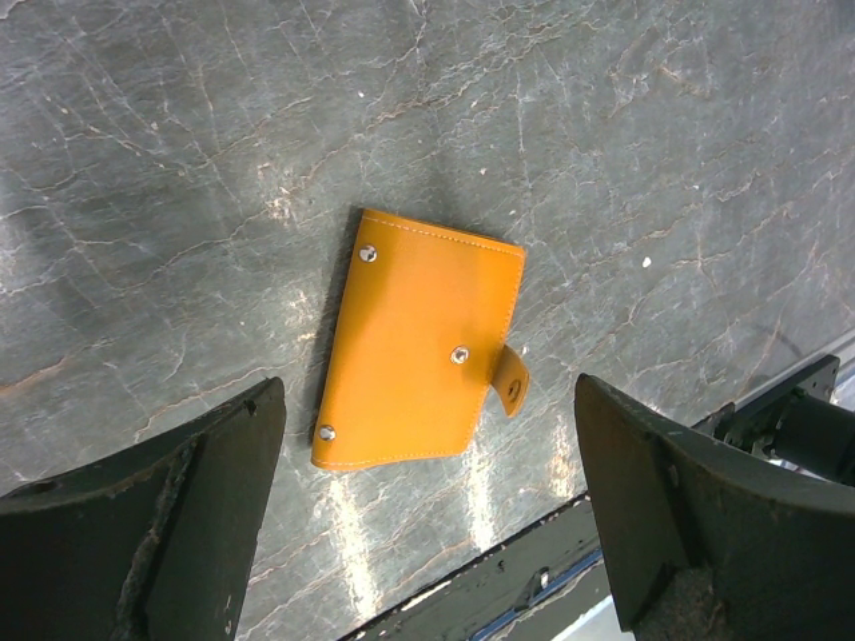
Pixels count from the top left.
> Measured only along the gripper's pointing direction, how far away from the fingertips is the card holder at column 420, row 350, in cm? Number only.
5.1
